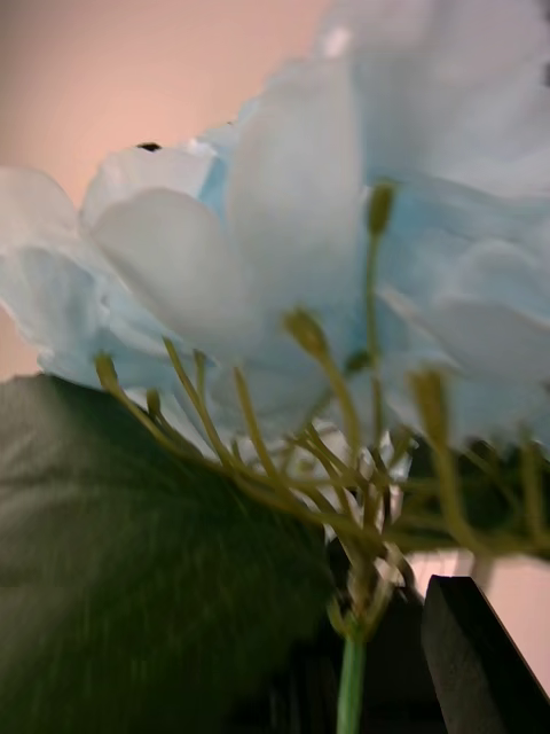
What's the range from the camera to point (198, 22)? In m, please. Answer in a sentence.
Looking through the camera, point (198, 22) is about 1.869 m away.
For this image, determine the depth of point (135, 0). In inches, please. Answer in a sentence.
From the lens, point (135, 0) is about 74.1 in away.
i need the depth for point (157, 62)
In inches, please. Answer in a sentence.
Point (157, 62) has a depth from the camera of 71.6 in.
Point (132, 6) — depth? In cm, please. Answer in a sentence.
Seen from the camera, point (132, 6) lies at a depth of 187.5 cm.
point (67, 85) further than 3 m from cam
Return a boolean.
false
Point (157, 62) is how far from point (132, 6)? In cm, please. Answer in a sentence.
Between point (132, 6) and point (157, 62), the distance is 30.6 cm.
